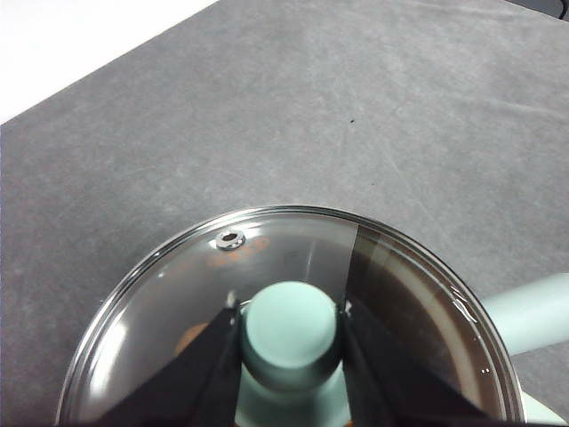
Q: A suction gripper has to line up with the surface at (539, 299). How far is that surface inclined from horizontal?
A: approximately 12°
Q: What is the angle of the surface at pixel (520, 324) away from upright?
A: approximately 67°
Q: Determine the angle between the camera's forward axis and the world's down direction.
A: approximately 35°
